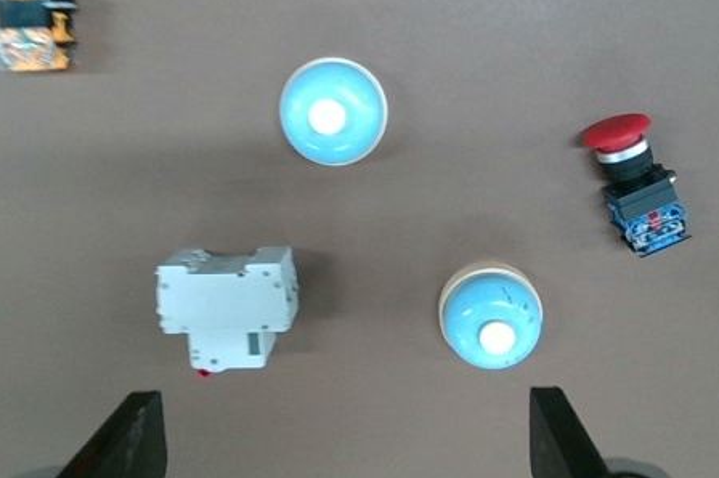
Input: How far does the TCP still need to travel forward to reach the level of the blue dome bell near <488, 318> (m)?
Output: It's 0.192 metres.
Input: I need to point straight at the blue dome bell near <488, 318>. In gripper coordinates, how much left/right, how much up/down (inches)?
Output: Go 2.8 inches to the right and 1.8 inches down.
